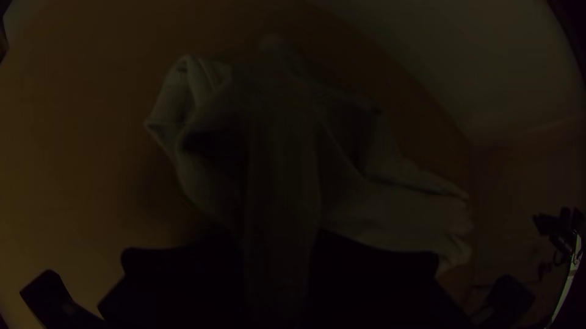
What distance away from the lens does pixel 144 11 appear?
120 millimetres

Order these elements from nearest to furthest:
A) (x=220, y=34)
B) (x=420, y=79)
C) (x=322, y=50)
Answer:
1. (x=220, y=34)
2. (x=322, y=50)
3. (x=420, y=79)

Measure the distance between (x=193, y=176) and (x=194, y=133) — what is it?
0.023 metres

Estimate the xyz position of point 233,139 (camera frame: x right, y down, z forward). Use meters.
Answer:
(-0.025, -0.015, 0.113)

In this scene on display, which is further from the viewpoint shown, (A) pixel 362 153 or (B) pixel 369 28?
(B) pixel 369 28

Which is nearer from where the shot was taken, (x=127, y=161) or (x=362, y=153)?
(x=127, y=161)

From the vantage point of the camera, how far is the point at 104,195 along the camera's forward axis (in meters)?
0.091

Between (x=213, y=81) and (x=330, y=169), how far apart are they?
9.9 centimetres

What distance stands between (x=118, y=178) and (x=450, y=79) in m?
0.615

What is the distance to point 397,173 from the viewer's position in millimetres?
185

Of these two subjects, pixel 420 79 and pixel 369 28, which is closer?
pixel 369 28

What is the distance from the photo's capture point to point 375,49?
287 mm

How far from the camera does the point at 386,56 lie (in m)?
0.304

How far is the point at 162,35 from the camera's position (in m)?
0.126

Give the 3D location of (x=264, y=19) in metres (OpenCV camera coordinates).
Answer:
(-0.016, -0.154, 0.180)

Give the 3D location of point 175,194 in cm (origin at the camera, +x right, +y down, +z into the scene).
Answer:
(-6.0, 1.6, 11.2)

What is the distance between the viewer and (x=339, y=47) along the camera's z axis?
23.0cm

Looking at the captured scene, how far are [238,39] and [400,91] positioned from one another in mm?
271

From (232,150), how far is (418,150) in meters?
0.292

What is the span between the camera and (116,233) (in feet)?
0.298

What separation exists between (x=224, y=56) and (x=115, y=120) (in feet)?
0.314

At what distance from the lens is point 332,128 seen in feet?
0.523

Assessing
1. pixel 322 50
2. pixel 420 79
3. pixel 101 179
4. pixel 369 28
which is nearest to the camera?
pixel 101 179
